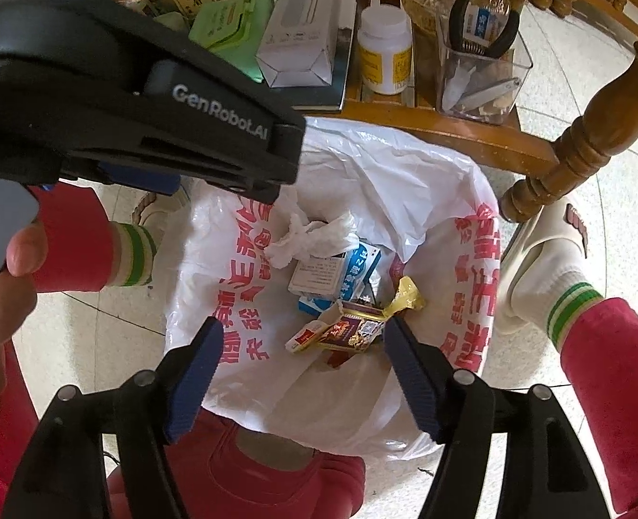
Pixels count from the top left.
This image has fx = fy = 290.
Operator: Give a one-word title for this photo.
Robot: Trash
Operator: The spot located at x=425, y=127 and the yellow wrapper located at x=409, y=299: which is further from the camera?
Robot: yellow wrapper
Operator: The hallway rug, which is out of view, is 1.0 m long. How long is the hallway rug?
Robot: 1.0 m long
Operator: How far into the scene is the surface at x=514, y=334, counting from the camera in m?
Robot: 0.351
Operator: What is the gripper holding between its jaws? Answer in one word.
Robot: Nothing
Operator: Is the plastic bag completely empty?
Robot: No, there are small boxes and wrappers in it.
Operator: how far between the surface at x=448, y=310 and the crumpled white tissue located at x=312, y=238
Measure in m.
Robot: 0.172
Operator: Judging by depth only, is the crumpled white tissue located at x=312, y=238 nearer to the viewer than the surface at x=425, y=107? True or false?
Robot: False.
